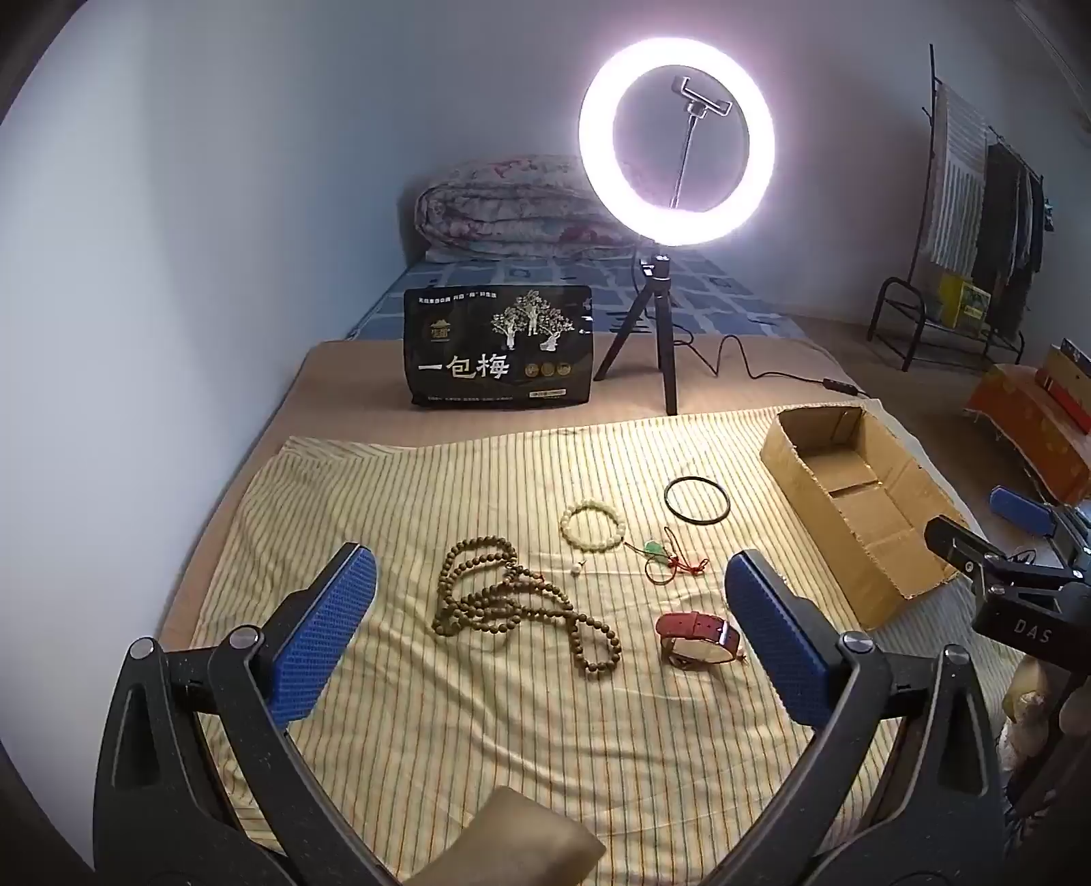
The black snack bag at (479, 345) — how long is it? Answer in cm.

~23.3 cm

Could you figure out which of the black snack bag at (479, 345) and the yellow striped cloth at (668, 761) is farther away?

The black snack bag

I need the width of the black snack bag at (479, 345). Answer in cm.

~15.3 cm

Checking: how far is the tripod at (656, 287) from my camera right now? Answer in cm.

~48.8 cm

